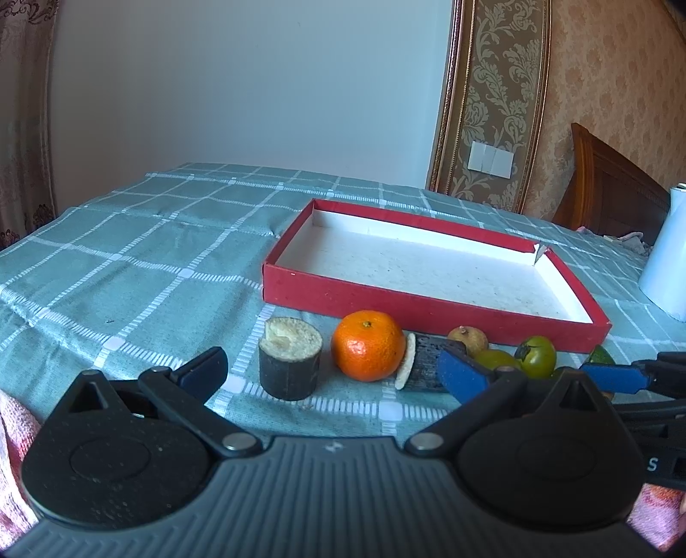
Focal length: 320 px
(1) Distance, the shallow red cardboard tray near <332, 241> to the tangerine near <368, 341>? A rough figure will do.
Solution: Straight-line distance, the shallow red cardboard tray near <332, 241> to the tangerine near <368, 341>: 20 cm.
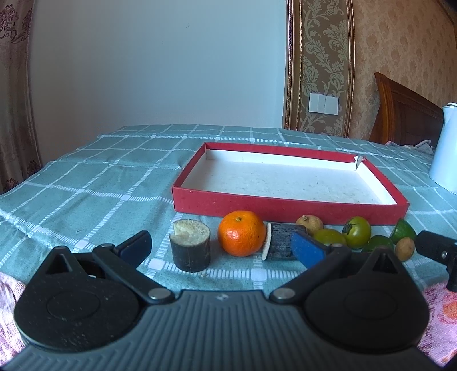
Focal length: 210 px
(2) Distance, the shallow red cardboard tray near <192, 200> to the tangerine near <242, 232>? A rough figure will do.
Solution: Straight-line distance, the shallow red cardboard tray near <192, 200> to the tangerine near <242, 232>: 8 cm.
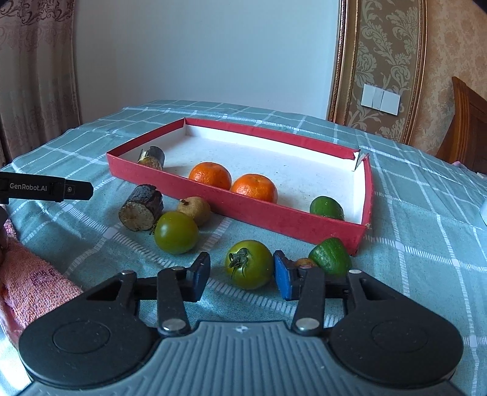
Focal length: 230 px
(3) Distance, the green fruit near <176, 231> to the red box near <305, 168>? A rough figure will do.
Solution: Straight-line distance, the green fruit near <176, 231> to the red box near <305, 168>: 22 cm.
